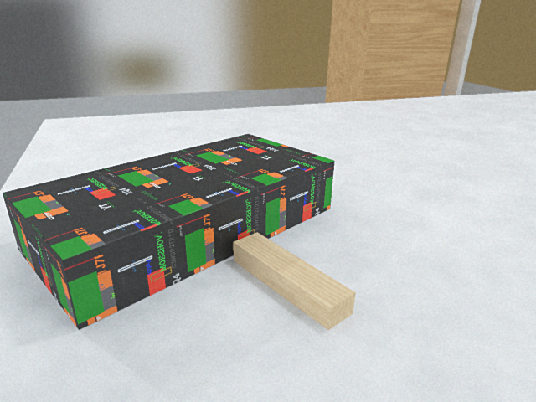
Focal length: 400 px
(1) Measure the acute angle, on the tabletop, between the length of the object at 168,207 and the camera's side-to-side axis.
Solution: 44 deg
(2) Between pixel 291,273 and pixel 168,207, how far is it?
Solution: 9.8 cm
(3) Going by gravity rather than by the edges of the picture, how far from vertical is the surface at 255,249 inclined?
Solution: 90 deg
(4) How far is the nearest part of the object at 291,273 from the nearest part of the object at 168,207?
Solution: 0.5 cm
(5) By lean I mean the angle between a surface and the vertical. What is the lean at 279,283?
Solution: 0 deg
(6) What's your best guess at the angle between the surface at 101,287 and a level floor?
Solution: 90 deg
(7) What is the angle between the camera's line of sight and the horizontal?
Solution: 25 deg
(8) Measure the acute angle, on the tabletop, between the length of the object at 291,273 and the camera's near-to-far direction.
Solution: 41 deg
